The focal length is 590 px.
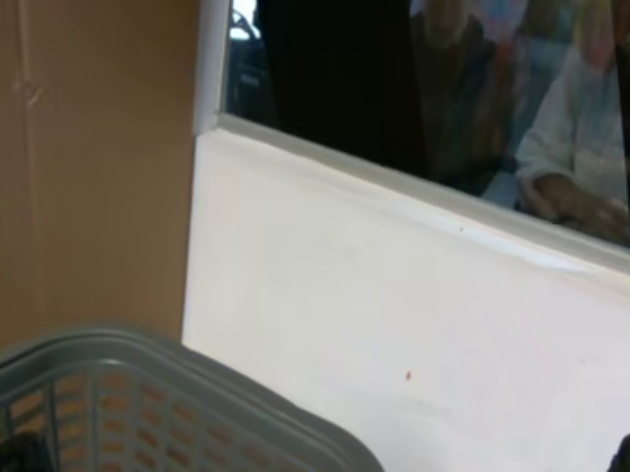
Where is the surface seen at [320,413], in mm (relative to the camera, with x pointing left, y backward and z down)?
(-7, -759, 235)

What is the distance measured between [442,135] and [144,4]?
34.1 centimetres

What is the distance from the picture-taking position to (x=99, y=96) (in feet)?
2.005

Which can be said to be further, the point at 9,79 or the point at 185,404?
the point at 9,79

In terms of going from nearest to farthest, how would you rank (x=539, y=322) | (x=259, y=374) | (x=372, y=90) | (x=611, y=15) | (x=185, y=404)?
1. (x=185, y=404)
2. (x=611, y=15)
3. (x=539, y=322)
4. (x=372, y=90)
5. (x=259, y=374)

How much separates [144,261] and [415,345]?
0.357 m

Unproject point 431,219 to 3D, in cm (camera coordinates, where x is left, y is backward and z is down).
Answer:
(-12.3, -61.5, -1.6)

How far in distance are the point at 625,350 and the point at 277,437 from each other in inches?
13.42

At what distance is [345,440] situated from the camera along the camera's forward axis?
1.309 feet

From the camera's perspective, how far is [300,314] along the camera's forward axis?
738 millimetres

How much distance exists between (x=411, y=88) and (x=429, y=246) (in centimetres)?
17.2

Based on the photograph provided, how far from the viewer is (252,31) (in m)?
0.731

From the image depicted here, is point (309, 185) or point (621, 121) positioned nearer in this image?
point (621, 121)

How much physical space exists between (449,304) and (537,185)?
0.152m

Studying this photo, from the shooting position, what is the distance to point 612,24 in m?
0.516

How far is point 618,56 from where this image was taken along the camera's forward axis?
0.519 meters

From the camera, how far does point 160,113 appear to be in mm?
688

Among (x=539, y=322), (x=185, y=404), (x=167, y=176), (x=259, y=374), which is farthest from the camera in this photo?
(x=259, y=374)

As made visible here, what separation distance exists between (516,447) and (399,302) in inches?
7.88

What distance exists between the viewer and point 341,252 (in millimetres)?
681

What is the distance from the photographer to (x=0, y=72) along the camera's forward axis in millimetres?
518

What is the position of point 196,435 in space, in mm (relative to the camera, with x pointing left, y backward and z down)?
(93, -451, 156)

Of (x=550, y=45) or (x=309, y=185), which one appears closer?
(x=550, y=45)
